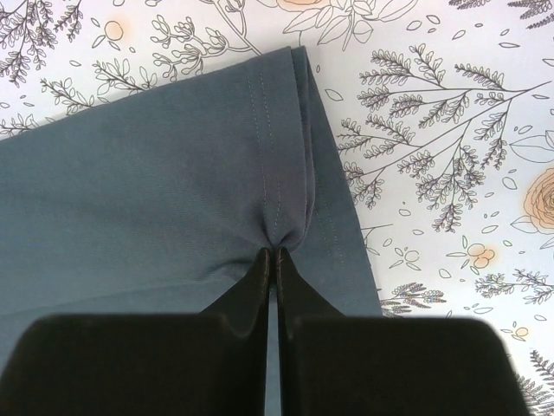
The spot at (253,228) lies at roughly 18.9 cm from the camera.
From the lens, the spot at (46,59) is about 17.4 cm away.
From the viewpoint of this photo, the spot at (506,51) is 15.8 cm away.
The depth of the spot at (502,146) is 17.5 cm.
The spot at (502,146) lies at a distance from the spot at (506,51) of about 4.5 cm.
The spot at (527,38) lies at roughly 15.6 cm from the camera.
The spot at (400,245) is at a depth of 20.0 cm.
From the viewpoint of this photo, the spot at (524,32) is 15.5 cm away.
